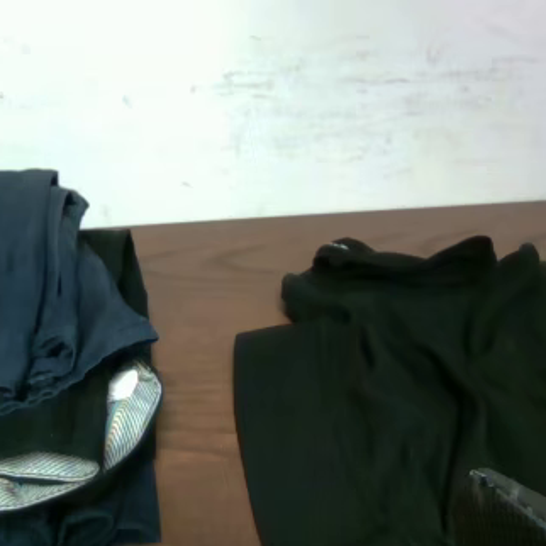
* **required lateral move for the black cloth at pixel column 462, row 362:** Right.
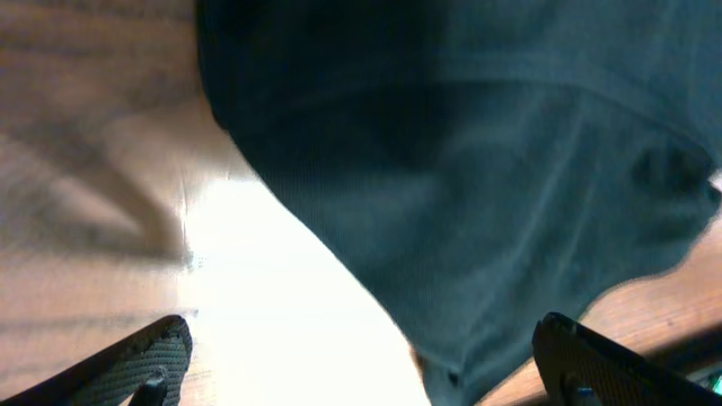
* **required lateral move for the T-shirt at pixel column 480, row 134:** Right.
